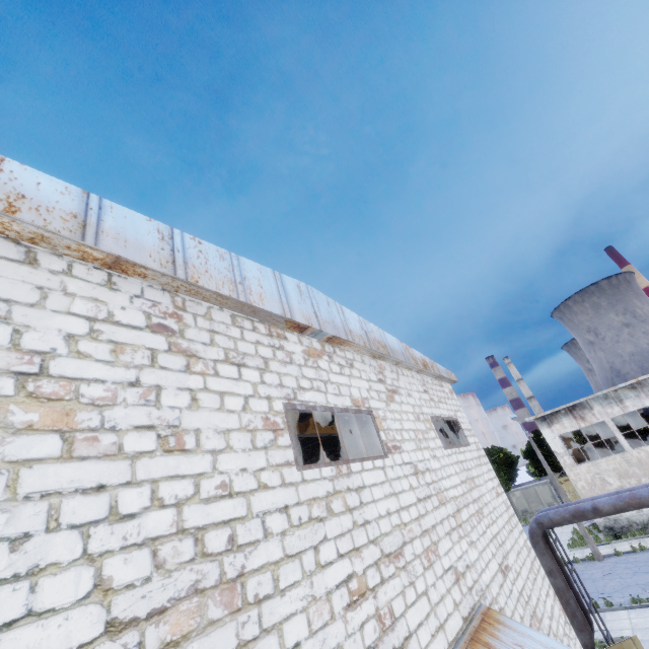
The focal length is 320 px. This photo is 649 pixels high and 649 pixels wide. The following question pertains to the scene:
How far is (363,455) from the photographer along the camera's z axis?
48.4 ft

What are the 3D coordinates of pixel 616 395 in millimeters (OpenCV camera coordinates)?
(24398, 5983, 27156)

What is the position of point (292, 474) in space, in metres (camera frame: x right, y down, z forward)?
(-0.45, 2.10, 4.57)

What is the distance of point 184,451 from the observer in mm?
3545

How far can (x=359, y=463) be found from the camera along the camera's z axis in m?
5.91

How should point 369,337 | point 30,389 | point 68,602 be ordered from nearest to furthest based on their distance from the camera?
point 68,602, point 30,389, point 369,337

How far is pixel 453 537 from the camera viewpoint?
7191mm

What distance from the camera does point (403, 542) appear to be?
225 inches

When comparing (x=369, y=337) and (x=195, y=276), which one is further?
(x=369, y=337)

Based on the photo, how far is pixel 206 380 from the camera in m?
4.26

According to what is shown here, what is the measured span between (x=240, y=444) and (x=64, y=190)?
366 centimetres

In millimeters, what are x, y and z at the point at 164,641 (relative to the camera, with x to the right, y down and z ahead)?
(-1290, 2560, 2621)

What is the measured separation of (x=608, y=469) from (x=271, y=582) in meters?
34.1

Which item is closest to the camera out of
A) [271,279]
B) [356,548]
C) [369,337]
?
[356,548]

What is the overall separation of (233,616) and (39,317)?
3.42 meters

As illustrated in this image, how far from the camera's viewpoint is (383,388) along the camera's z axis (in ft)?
27.7

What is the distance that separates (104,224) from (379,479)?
5.99 metres

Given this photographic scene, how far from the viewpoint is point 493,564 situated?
8.04 meters

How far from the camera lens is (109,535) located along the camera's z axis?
2.70 meters

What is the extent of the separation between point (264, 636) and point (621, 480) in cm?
3435

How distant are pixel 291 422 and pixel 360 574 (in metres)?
7.64

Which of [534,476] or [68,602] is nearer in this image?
[68,602]

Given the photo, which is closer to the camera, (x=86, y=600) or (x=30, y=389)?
(x=86, y=600)
